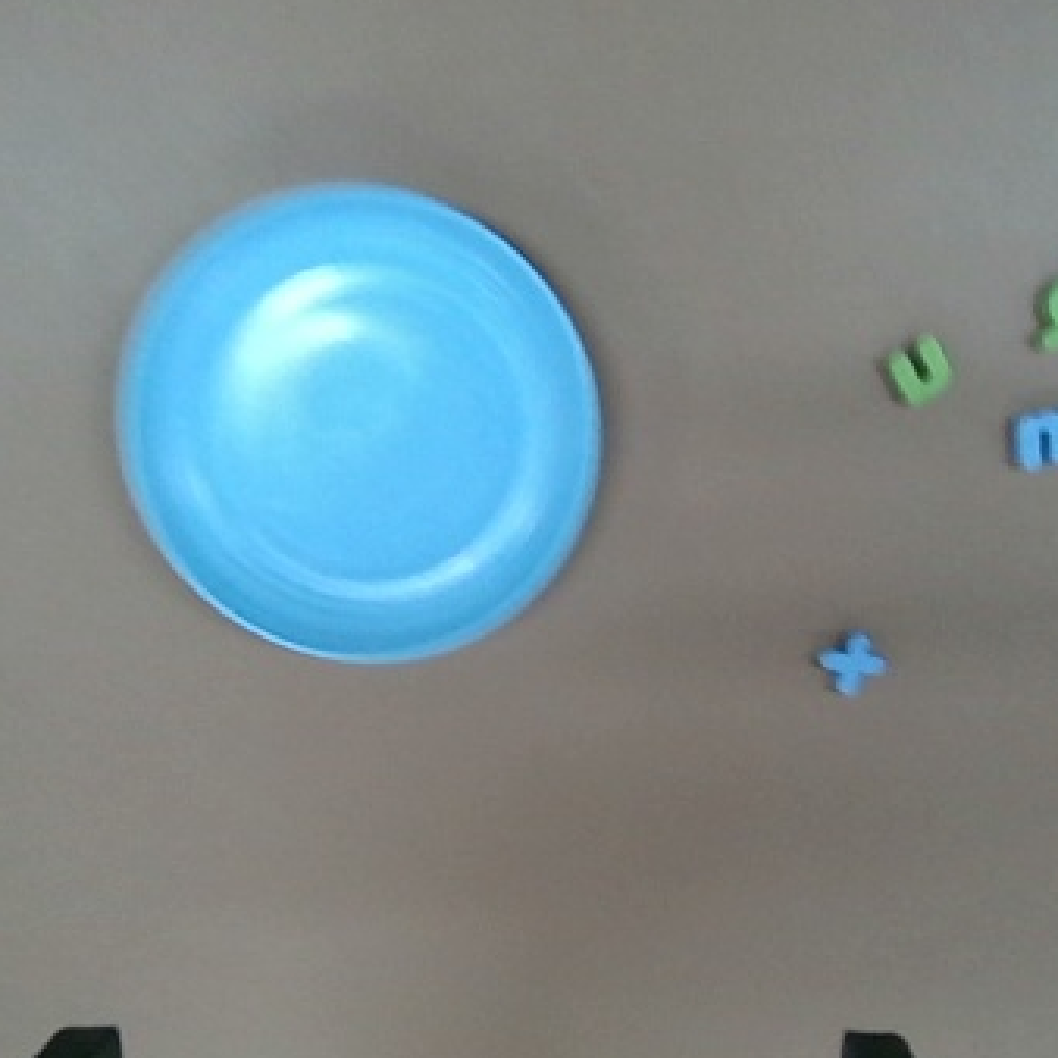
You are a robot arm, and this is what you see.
- Judging by the image, how wide do you think the blue plate is, in cm? Number only.
= 20.1
- Report the depth value at the blue plate. I need it in cm. Number only.
= 53.3
